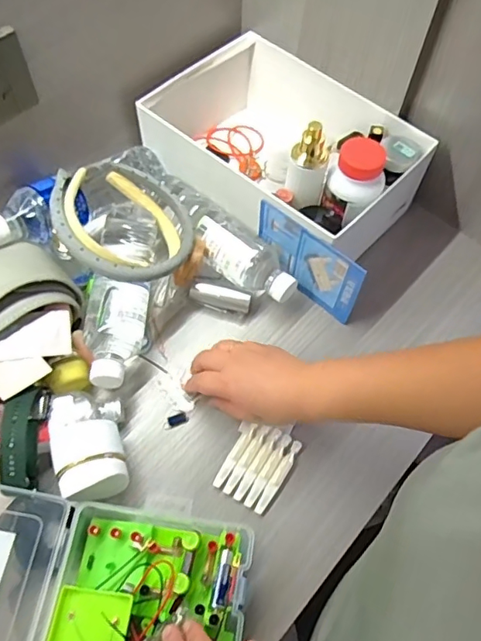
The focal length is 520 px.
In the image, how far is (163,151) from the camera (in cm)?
65.1

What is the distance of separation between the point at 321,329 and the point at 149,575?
317mm

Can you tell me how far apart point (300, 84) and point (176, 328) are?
0.370 meters

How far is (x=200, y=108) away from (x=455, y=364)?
581 millimetres

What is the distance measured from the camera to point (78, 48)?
57.8 centimetres

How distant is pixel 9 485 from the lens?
1.473 ft

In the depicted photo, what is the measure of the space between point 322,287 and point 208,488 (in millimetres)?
254

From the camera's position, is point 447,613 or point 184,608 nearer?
point 447,613

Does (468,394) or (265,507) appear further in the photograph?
(265,507)

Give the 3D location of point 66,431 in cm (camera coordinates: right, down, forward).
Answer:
(-16.5, 10.6, 50.0)

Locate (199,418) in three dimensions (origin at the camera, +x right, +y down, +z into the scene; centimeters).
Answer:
(-4.3, 10.2, 54.7)

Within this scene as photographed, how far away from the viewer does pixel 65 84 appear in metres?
0.592

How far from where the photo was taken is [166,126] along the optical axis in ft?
2.010

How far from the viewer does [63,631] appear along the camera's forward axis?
1.367 feet

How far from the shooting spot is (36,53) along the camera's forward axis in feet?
1.839

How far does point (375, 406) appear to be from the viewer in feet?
1.416

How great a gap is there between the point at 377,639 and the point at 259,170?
59.5 centimetres

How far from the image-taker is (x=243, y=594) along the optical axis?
0.431 meters

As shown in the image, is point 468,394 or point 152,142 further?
point 152,142

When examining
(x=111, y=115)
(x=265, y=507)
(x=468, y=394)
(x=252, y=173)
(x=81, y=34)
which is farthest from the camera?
(x=252, y=173)

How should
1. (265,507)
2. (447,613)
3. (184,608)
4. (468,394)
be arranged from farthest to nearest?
1. (265,507)
2. (184,608)
3. (468,394)
4. (447,613)

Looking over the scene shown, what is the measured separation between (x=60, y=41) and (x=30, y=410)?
38.5 cm

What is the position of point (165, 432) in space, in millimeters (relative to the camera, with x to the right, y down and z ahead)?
(-78, 116, 542)
